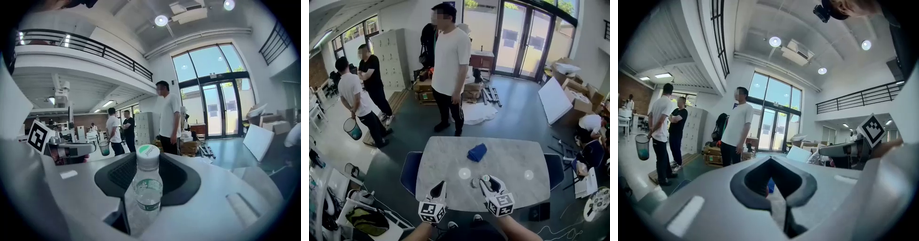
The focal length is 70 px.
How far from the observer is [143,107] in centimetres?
393.9

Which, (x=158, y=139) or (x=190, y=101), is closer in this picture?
(x=158, y=139)

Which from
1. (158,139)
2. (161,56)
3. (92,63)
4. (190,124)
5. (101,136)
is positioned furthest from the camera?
(101,136)

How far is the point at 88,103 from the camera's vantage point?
3.370m

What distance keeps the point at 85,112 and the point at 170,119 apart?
20.365 ft

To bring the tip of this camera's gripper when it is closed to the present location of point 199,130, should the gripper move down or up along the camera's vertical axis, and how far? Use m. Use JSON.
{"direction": "down", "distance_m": 0.431}

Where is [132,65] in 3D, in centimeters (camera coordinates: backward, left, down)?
(-245.7, 69.1, -212.8)

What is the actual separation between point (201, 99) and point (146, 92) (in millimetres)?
2351

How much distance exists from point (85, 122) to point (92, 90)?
3.623 meters

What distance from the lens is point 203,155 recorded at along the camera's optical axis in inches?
58.62

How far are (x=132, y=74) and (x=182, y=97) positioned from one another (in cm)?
232.5

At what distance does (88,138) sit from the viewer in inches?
134.67

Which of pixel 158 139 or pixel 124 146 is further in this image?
pixel 124 146

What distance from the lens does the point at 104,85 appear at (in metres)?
2.133

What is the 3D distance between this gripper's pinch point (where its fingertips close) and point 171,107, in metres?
0.990

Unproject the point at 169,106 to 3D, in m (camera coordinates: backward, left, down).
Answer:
(-1.037, -0.293, -0.168)

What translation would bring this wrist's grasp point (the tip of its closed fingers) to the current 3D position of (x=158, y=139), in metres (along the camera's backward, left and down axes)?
(-2.107, -0.302, 0.628)

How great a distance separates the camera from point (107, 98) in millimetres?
3123

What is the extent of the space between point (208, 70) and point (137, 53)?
3.404 meters

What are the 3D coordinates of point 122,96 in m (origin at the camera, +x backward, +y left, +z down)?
(-3.630, 1.457, -1.140)

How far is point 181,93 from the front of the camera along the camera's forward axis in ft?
9.869

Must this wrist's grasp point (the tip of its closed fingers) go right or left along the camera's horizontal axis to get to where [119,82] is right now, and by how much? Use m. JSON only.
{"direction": "left", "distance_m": 0.819}

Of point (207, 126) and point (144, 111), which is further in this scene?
point (144, 111)

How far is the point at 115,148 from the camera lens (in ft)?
4.945

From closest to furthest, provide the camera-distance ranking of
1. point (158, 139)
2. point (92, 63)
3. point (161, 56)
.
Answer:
point (92, 63) < point (158, 139) < point (161, 56)

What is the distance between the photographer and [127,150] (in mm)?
3082

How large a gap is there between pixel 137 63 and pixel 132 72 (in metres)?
1.024
